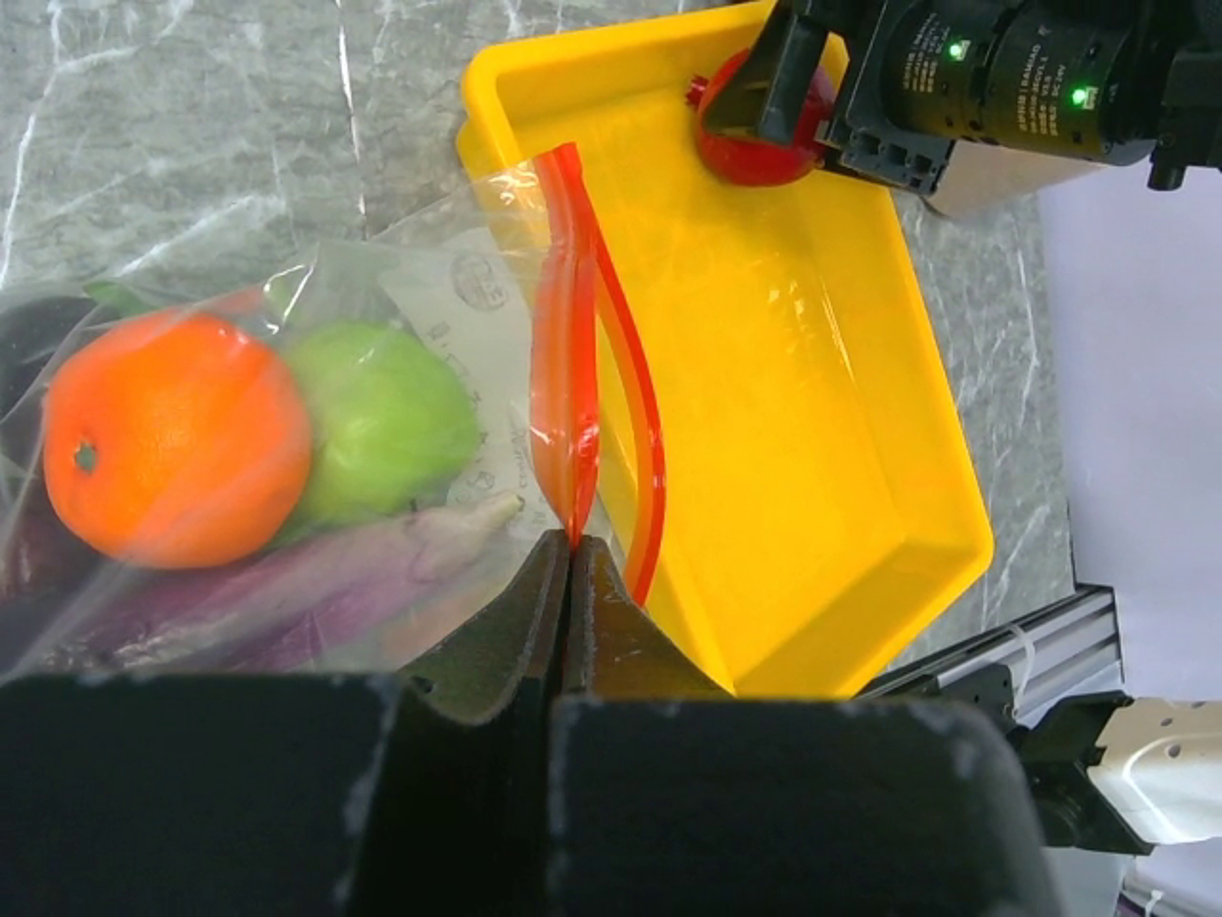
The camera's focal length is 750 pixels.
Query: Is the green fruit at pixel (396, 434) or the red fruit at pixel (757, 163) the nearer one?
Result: The green fruit
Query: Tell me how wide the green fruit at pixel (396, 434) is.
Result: Approximately 2.1in
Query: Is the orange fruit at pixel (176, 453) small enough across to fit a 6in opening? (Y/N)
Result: Y
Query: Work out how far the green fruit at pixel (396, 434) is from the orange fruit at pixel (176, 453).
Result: Approximately 2.6in
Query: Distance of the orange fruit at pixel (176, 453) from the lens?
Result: Approximately 8.7in
